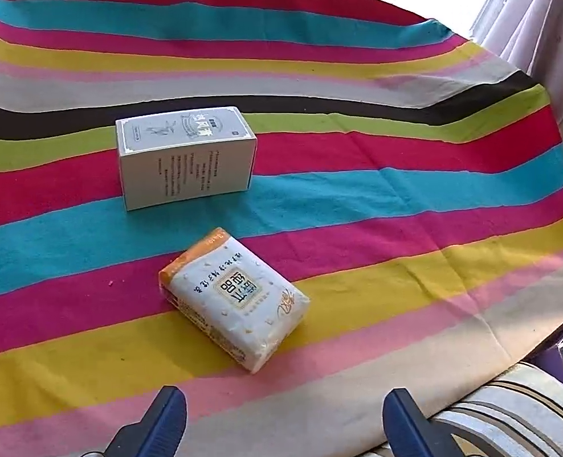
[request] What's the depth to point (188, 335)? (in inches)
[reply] 7.5 in
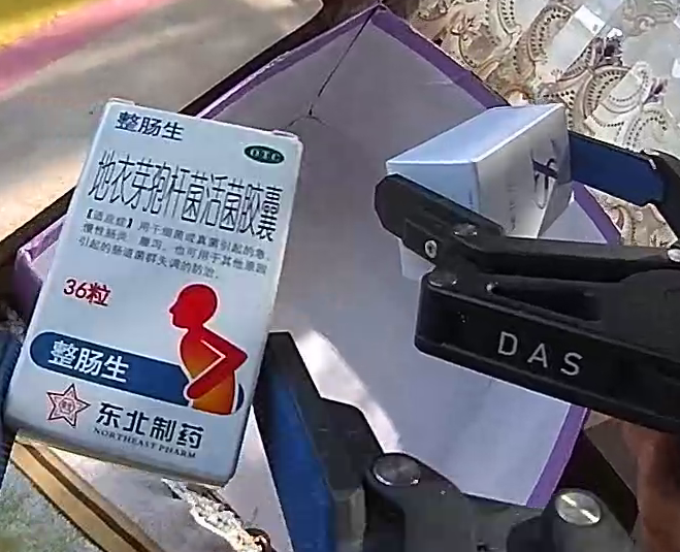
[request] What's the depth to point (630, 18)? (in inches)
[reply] 36.2 in
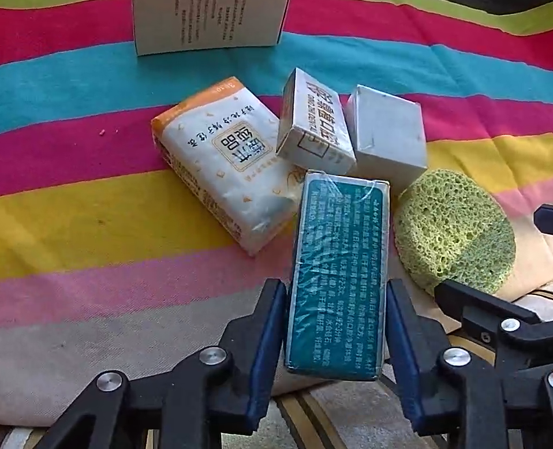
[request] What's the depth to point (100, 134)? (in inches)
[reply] 6.8 in
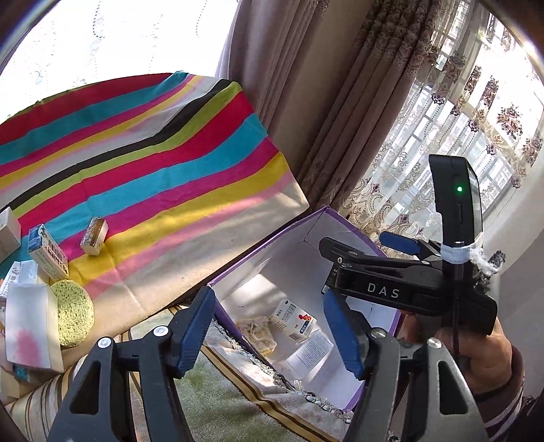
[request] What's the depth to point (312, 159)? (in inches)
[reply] 40.2 in
